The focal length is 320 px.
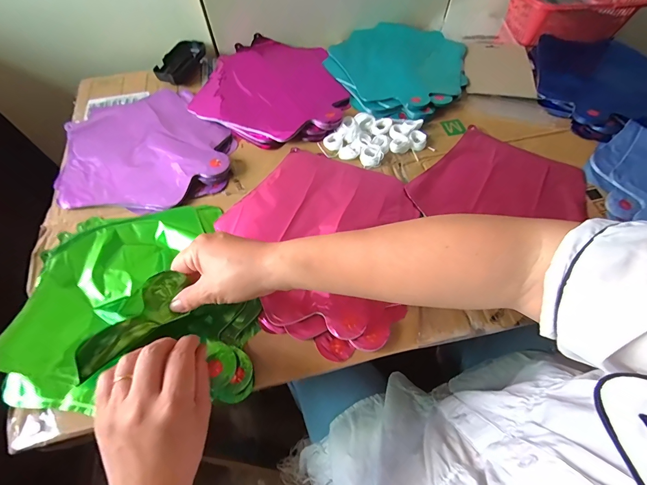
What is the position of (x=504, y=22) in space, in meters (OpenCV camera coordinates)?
(0.376, -0.457, 0.671)

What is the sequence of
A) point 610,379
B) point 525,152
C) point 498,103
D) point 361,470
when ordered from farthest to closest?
point 498,103 > point 525,152 > point 361,470 > point 610,379

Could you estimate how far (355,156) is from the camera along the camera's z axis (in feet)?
1.51

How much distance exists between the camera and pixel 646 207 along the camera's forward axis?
1.411 feet

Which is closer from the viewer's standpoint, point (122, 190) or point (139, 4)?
point (122, 190)

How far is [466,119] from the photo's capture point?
20.38 inches

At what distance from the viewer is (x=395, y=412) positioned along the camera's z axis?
46.9 cm

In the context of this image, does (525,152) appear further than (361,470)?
Yes

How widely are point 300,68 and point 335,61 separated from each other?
2.54 inches

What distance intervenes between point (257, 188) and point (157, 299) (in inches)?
7.45

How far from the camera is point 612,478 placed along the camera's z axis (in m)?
0.18

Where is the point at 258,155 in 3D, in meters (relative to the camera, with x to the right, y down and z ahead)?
(-0.096, -0.129, 0.476)

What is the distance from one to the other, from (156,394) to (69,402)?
15.2cm

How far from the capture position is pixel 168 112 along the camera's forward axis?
51.2 centimetres

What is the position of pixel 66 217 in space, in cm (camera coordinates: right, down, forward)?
(-34.1, -3.3, 42.9)

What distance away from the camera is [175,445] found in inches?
9.27

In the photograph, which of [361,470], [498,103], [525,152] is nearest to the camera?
[361,470]

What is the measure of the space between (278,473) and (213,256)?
59.5 centimetres

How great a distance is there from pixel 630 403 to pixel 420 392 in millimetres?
368

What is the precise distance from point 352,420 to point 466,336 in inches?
9.09

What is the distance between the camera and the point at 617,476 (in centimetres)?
18.4

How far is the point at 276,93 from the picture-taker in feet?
1.77

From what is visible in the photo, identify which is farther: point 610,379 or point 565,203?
point 565,203
